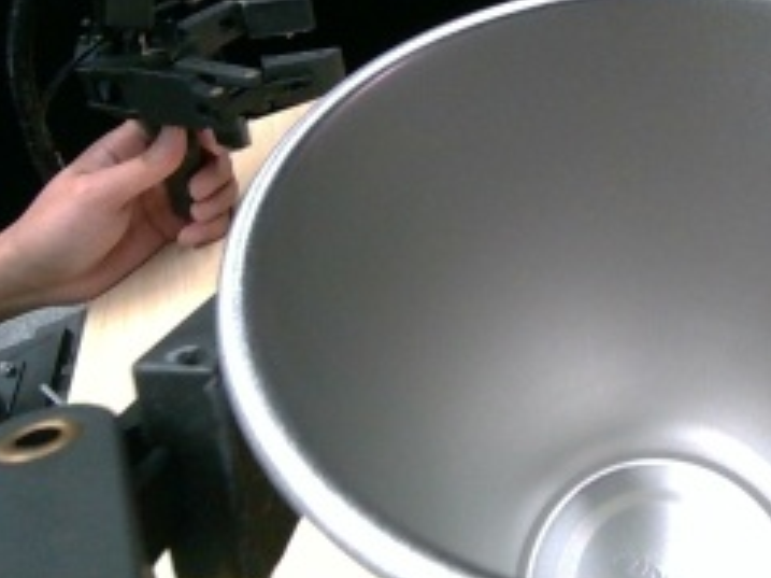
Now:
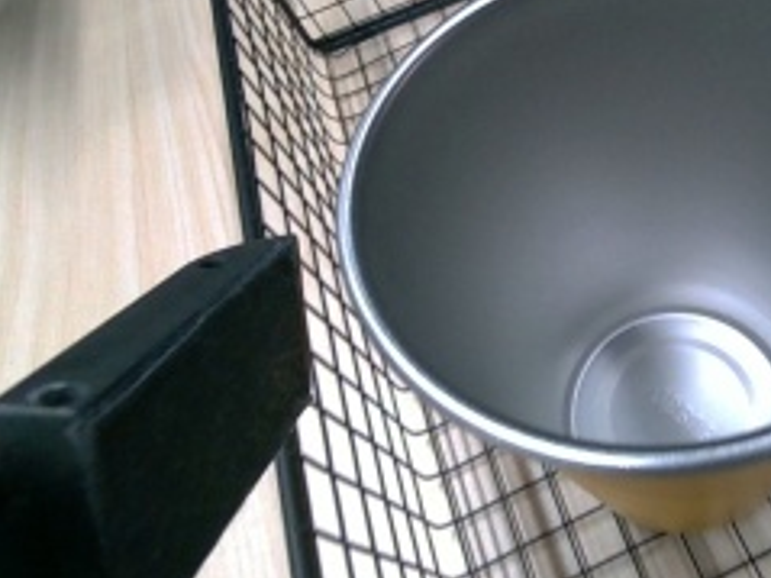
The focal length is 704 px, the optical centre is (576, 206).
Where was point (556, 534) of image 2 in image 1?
out of view
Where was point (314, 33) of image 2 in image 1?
hidden
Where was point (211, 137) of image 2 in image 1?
hidden
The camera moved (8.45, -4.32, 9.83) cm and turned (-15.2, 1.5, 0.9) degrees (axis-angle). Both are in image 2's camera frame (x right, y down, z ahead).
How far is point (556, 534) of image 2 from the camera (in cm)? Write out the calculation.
Match in image 1: out of view, so can't triangulate
Estimated depth ~ 17.5 cm
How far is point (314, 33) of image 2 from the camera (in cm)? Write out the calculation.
Match in image 1: hidden, so can't triangulate
Estimated depth ~ 30.2 cm
